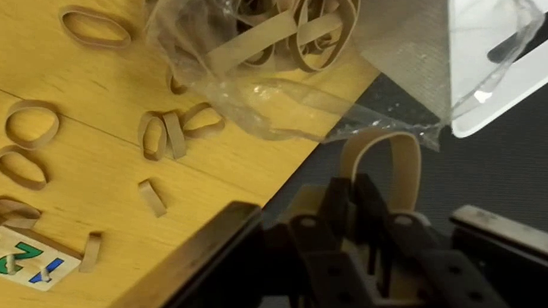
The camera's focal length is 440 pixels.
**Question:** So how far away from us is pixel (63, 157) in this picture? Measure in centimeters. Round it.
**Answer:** 40cm.

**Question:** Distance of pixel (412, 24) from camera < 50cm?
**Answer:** Yep.

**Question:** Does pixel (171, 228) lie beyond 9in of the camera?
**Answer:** Yep.

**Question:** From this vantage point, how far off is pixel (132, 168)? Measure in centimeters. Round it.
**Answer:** 44cm.

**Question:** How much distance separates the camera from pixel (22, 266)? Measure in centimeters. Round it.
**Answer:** 44cm.

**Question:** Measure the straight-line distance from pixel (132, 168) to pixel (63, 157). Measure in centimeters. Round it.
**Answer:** 7cm.

